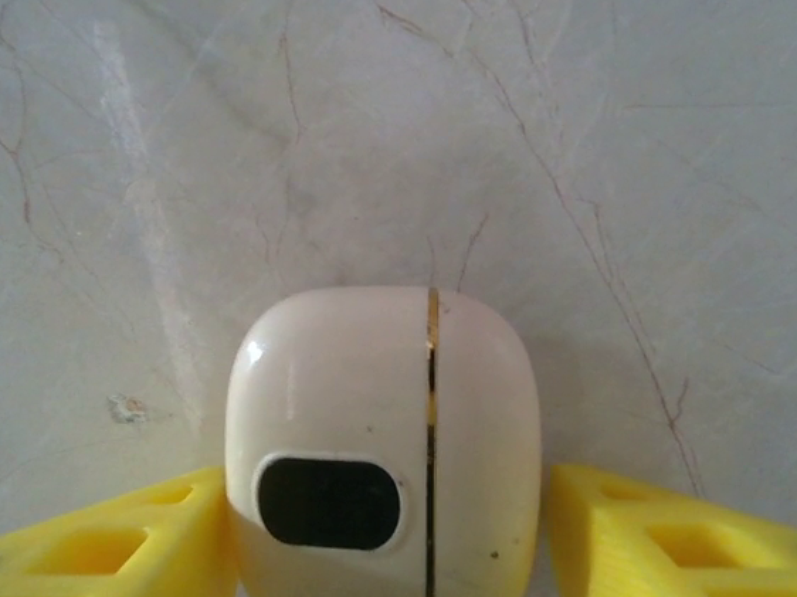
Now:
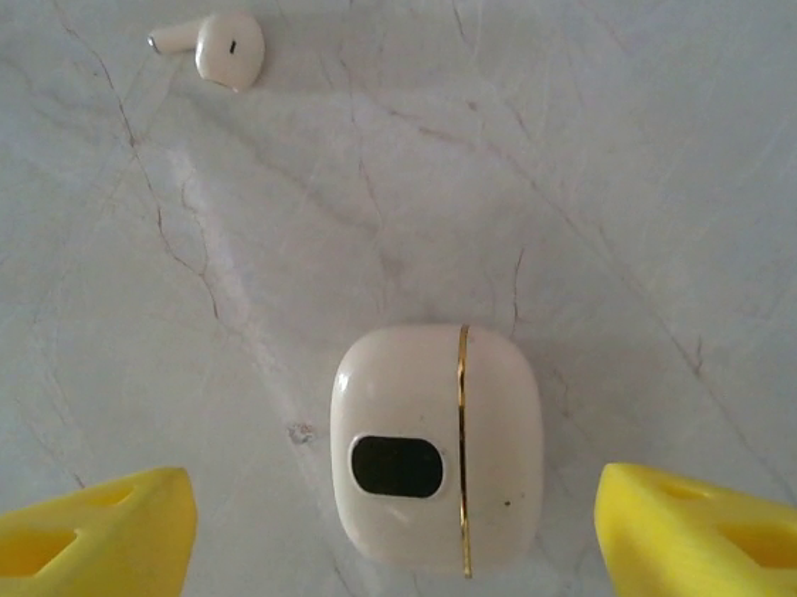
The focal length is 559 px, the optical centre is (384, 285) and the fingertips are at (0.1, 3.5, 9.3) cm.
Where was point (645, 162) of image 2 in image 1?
[678, 132]
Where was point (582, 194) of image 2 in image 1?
[583, 157]
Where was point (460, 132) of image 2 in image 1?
[436, 27]
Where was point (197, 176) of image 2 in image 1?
out of view
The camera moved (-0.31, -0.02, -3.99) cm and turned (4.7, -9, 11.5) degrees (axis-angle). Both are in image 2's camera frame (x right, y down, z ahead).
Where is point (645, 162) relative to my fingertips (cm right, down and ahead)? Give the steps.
Same point in image 1: (678, 132)
Lens distortion: small
Without the rotation = (678, 132) rotated by (-4.7, 9, -11.5) degrees = (755, 100)
Shift in x = 755 - 645 = 110 px
Pixels from centre = 755 - 384 = 371 px
Depth = (focal length * move right - pixels from centre * move ahead) / shift = (559 * (-0.31) - 371 * (-3.99)) / 110 = (-173.29 - (-1480.29)) / 110 = 1307 / 110 = 11.9 cm
Right of the camera = (x - centre x) * depth / focal length = (645 - 384) * 11.9 / 559 = 5.6 cm
Down from the camera = (y - centre y) * depth / focal length = (162 - 285) * 11.9 / 559 = -2.6 cm
From the fingertips = (right, down, depth) - fingertips = (5.6, -2.6, 11.9) - (0.1, 3.5, 9.3) = (5.5, -6.1, 2.6) cm
Between the fingers? no
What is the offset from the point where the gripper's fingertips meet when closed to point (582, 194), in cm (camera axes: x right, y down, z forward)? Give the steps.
Same point in image 1: (583, 157)
Lens distortion: small
Without the rotation = (583, 157) rotated by (-4.7, 9, -11.5) degrees = (656, 150)
Shift in x = 656 - 582 = 74 px
Pixels from centre = 656 - 384 = 272 px
Depth = (focal length * move right - pixels from centre * move ahead) / shift = (559 * (-0.31) - 272 * (-3.99)) / 74 = (-173.29 - (-1085.28)) / 74 = 911.99 / 74 = 12.3 cm
Right of the camera = (x - centre x) * depth / focal length = (582 - 384) * 12.3 / 559 = 4.4 cm
Down from the camera = (y - centre y) * depth / focal length = (194 - 285) * 12.3 / 559 = -2.0 cm
From the fingertips = (right, down, depth) - fingertips = (4.4, -2.0, 12.3) - (0.1, 3.5, 9.3) = (4.3, -5.5, 3.0) cm
Between the fingers? no
